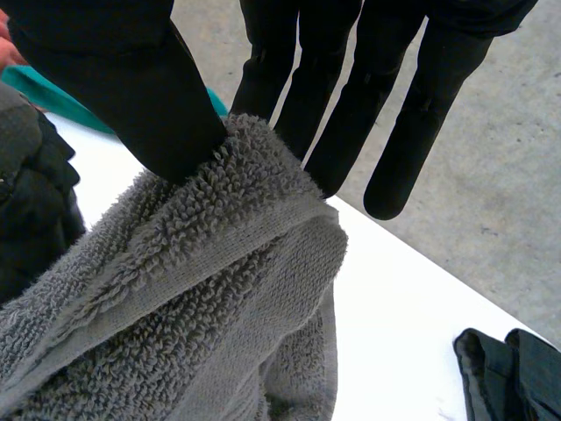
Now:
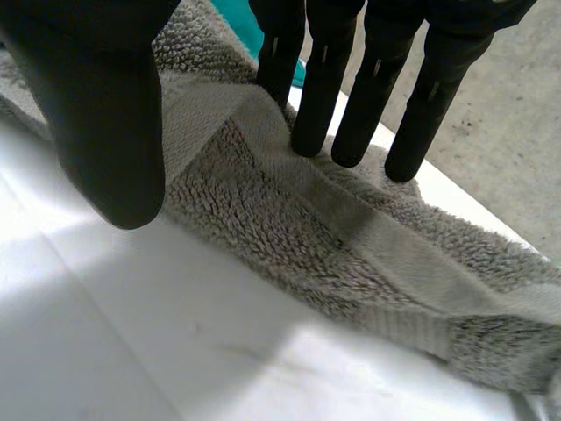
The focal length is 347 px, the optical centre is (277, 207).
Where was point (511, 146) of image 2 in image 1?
[414, 196]
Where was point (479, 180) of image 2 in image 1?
[396, 222]
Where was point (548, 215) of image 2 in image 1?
[447, 243]
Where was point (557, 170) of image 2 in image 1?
[446, 211]
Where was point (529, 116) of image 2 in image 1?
[421, 174]
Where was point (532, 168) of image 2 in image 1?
[430, 211]
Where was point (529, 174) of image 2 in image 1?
[429, 215]
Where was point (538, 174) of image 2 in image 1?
[435, 215]
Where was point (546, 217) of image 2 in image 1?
[446, 245]
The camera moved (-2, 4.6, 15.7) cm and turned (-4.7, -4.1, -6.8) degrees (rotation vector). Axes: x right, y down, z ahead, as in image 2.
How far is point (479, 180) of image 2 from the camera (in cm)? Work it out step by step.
In image 1: (396, 222)
Lens distortion: small
Corrected for the turn = (396, 222) rotated by (4.7, 4.1, 6.8) degrees = (423, 209)
Parallax in x = 423 - 479 = -56 px
Pixels from centre = 423 - 277 = 146 px
Depth = (focal length * move right - pixels from centre * move ahead) / parallax = (347 * (-2) - 146 * 15.7) / (-56) = (-694 - 2292.2) / (-56) = -2986.2 / (-56) = 53.3 cm
